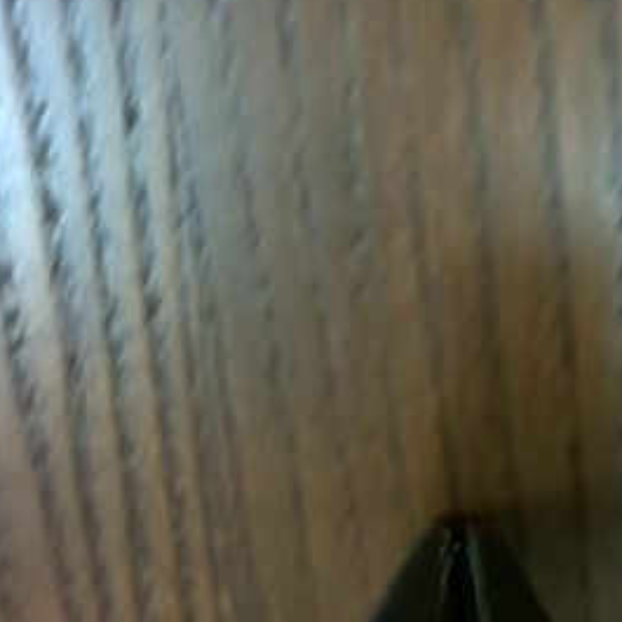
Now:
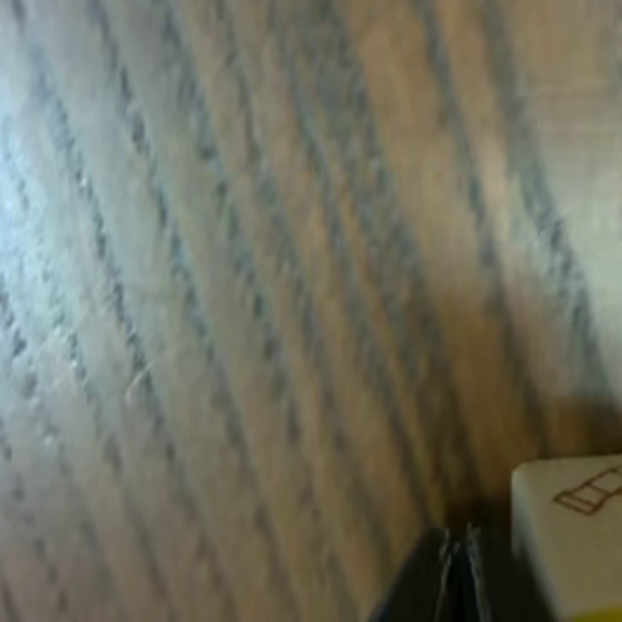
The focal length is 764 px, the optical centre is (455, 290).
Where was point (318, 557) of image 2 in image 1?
[619, 493]
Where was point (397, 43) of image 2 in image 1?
out of view
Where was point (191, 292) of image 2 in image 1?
[555, 199]
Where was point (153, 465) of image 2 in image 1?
[474, 379]
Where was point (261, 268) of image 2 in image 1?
out of view
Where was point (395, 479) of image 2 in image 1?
out of view
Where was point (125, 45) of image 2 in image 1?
out of view
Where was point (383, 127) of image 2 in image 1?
out of view
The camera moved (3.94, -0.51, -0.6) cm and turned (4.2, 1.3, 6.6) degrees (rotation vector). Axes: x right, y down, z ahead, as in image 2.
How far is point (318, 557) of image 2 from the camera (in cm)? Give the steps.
Same point in image 1: (619, 493)
Lens distortion: small
With the camera's turn undone = (619, 493) rotated by (-4.2, -1.3, -6.6) degrees = (630, 533)
Parallax in x = 630 − 318 = 312 px
Pixels from centre = 630 − 455 = 175 px
Depth = (focal length × move right − pixels from centre × move ahead) ÷ parallax = (764 × 3.94 − 175 × (-0.6)) ÷ 312 = (3010.16 − (-105)) ÷ 312 = 3115.16 ÷ 312 = 10.0 cm
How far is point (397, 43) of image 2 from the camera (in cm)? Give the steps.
Same point in image 1: out of view, so can't triangulate
Depth ≈ 8.6 cm
